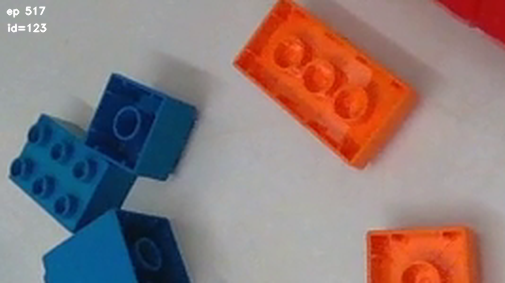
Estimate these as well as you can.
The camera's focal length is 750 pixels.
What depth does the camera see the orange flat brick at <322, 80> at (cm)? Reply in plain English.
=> In this image, the depth of the orange flat brick at <322, 80> is roughly 26.0 cm.
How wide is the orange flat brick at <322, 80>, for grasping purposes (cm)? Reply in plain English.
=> To grasp the orange flat brick at <322, 80>, the gripper must open about 3.2 cm.
